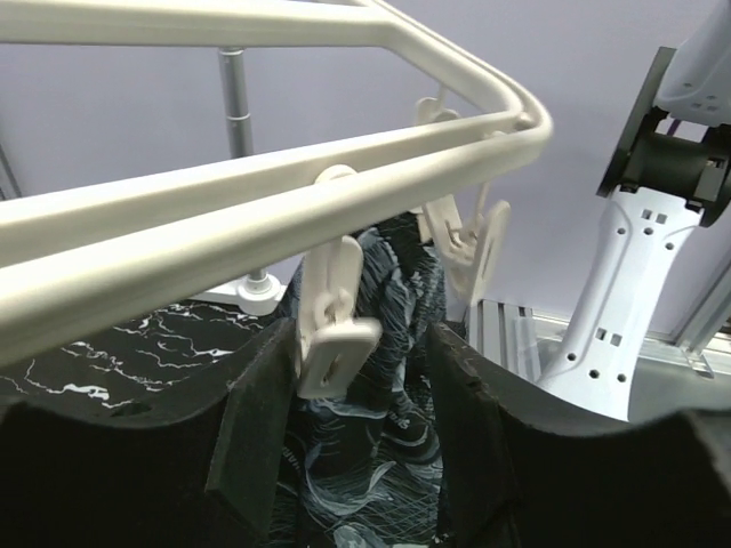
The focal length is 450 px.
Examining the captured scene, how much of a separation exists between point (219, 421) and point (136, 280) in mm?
33

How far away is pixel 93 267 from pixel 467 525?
0.084 m

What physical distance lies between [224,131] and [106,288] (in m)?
0.537

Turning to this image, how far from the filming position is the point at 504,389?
0.088m

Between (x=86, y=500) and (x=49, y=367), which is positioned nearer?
(x=86, y=500)

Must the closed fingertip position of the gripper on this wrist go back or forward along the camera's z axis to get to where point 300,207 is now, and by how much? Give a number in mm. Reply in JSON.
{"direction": "back", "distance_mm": 45}

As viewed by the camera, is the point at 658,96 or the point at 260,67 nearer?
the point at 658,96

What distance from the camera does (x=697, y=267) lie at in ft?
1.793

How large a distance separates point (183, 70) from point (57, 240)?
53.0 cm

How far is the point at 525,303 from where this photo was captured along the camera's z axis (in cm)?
63.4

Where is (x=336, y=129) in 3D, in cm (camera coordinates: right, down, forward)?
(-3.7, -17.9, 53.6)

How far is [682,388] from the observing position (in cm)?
54.2

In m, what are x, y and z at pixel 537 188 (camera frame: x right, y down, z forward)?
(0.205, -0.107, 0.533)

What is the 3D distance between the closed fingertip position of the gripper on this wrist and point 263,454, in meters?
0.057

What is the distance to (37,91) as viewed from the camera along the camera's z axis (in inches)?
23.18

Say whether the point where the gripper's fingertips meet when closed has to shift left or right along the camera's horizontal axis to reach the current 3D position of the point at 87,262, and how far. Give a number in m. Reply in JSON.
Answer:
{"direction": "left", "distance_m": 0.050}

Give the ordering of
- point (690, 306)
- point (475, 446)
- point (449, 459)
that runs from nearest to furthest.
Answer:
point (475, 446)
point (449, 459)
point (690, 306)

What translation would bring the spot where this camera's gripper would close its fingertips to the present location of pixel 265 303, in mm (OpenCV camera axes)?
(-131, 13, 433)

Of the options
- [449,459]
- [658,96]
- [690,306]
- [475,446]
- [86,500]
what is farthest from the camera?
[690,306]

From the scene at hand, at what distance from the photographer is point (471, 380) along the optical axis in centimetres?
9.3

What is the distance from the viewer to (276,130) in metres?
0.548

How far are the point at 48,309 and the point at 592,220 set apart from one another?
0.578 metres

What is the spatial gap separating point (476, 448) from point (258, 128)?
0.544 meters

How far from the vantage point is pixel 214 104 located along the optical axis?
549mm

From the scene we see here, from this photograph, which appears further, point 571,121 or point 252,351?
point 571,121

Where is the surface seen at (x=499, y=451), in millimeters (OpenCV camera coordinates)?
(18, 24, 61)

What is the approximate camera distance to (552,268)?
23.38 inches
